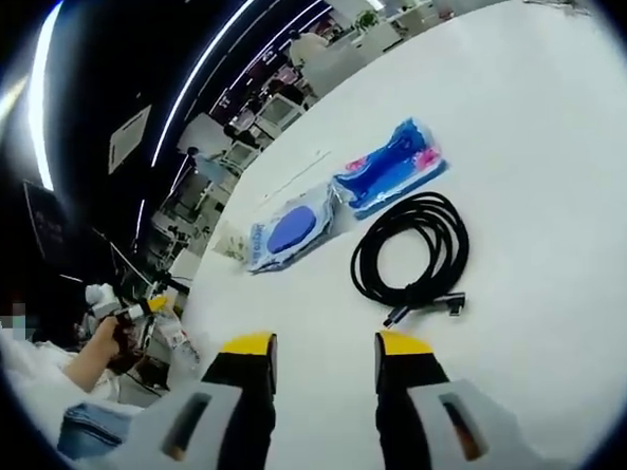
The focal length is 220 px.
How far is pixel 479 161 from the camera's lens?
168 millimetres

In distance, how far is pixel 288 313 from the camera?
27.0 centimetres

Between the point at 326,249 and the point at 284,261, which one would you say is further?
the point at 284,261

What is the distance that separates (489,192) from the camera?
0.148 metres

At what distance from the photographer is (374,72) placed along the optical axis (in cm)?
57.8

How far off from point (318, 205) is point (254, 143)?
304.4 cm

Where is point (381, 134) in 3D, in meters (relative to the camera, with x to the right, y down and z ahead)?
(0.111, -0.167, 0.330)

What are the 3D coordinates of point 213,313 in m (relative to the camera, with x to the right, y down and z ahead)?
(-0.241, 0.187, 0.471)

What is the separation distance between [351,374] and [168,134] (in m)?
5.944

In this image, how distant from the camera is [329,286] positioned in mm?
242

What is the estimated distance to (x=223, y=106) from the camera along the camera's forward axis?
3003mm

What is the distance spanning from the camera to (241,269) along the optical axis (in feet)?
1.520

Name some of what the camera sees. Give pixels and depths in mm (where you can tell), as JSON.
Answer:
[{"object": "cable coil", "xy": [412, 251]}, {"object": "wipes pack", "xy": [288, 228], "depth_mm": 365}, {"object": "blue packet", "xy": [391, 167], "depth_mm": 251}]

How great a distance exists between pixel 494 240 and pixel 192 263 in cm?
239.3

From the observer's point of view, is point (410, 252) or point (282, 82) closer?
point (410, 252)

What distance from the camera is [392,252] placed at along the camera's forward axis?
20.2 centimetres

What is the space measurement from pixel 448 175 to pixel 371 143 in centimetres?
17.7

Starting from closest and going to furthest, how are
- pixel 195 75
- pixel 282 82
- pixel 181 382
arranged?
pixel 181 382, pixel 282 82, pixel 195 75
